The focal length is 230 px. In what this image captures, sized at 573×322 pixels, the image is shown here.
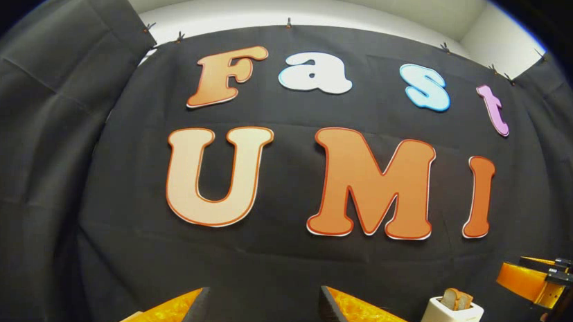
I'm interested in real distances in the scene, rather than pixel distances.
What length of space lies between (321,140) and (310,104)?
0.135 meters

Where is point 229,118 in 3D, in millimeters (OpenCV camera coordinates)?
(-157, -143, 607)

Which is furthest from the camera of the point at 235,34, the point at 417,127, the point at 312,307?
the point at 235,34

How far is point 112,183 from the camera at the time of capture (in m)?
0.526

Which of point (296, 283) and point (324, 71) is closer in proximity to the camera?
point (296, 283)

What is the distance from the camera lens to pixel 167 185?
0.533 m

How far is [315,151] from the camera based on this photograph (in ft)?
1.812

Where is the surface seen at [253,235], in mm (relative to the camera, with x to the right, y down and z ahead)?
(-77, 200, 491)

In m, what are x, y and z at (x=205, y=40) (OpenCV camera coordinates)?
(-0.320, -0.609, 0.779)

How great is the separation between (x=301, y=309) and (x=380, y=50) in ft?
3.339

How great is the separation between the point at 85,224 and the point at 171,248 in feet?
1.171

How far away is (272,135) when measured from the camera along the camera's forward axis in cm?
57.2

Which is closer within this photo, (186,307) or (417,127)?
(186,307)

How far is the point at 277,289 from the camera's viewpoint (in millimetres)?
457

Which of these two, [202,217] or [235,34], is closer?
[202,217]

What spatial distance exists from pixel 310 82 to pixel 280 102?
0.130 m

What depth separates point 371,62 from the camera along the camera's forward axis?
0.677 meters

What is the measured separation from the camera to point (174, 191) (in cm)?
52.7

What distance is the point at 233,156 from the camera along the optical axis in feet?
1.834

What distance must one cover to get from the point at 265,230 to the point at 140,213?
14.08 inches

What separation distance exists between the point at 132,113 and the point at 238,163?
467 millimetres

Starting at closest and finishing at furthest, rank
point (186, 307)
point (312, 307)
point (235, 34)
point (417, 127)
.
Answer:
point (186, 307) < point (312, 307) < point (417, 127) < point (235, 34)

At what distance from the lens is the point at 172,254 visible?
470mm
